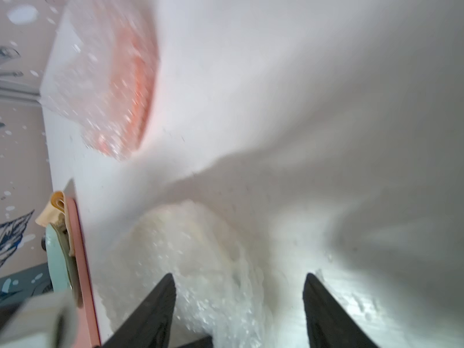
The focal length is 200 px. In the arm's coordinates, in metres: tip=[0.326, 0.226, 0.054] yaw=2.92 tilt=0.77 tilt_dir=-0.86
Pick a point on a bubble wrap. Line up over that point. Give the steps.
Bubble wrap: pixel (102, 93)
Going straight down, the gripper lands at: (281, 251)
Gap right in the image ≈ -0.166 m
Gap up in the image ≈ 0.118 m
Image right, in the arm's axes = (cos(yaw), sin(yaw)) = (cos(2.92), sin(2.92)) = (-0.976, 0.220)
Image up, in the arm's axes = (-sin(yaw), cos(yaw)) = (-0.220, -0.976)
Move = gap right * image right + gap up * image up = -0.166 * (-0.976, 0.220) + 0.118 * (-0.220, -0.976) = (0.136, -0.152) m
New position = tip + move = (0.326, 0.226) + (0.136, -0.152) = (0.462, 0.074) m
Length of the move = sqrt(0.136^2 + (-0.152)^2) = 0.204 m
Already lined up (within 0.02 m)? 0.204 >= 0.02, so no
